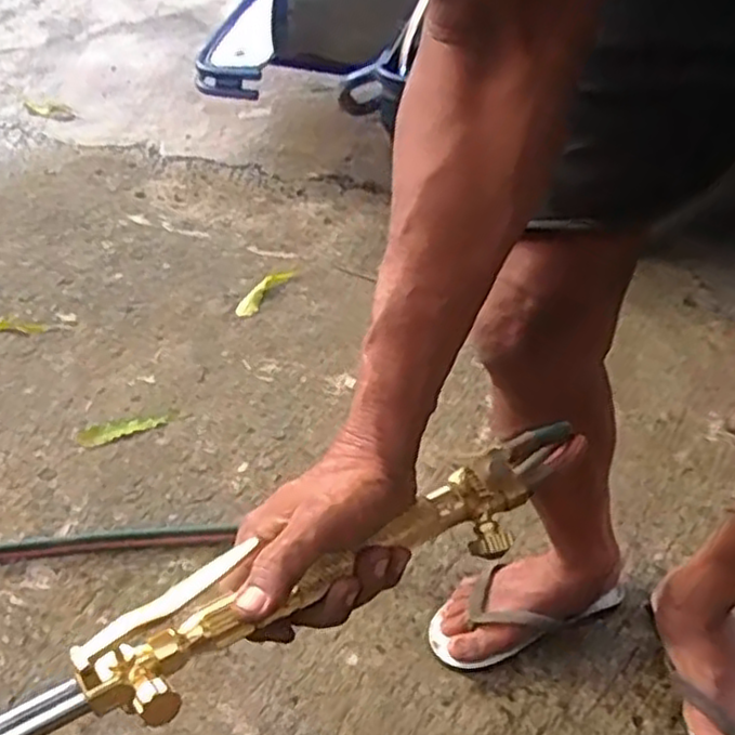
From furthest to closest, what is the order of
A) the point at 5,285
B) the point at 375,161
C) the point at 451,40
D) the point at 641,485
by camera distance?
the point at 375,161
the point at 5,285
the point at 641,485
the point at 451,40

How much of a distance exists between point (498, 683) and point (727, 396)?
2.043 ft

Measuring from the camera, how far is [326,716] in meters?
0.747

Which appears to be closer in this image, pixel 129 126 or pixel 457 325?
pixel 457 325

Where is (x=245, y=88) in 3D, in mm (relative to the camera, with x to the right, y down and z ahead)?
(-264, -570, 1640)

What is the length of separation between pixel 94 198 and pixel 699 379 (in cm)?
124.4

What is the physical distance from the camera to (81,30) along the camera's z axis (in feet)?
7.416

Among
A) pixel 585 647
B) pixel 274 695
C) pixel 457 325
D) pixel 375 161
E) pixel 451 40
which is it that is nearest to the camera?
pixel 451 40

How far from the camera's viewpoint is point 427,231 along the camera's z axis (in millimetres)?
417

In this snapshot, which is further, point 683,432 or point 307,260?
point 307,260

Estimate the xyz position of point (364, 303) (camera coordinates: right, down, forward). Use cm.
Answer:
(-1.2, -10.7, 137.4)

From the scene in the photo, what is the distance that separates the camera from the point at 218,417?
1123 millimetres

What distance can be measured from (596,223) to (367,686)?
1.694 feet

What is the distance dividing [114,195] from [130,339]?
1.758 feet

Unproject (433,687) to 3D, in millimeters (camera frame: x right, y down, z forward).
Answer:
(72, 346, 785)

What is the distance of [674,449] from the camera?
1.119 meters

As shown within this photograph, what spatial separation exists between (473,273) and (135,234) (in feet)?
4.153

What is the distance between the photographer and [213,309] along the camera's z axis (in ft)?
4.523

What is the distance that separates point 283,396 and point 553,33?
2.690 ft

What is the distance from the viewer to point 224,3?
233.2 centimetres

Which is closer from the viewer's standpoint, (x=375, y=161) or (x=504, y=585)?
(x=504, y=585)

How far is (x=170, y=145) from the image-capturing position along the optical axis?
1.835 meters

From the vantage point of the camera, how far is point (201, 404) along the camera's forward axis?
45.13 inches
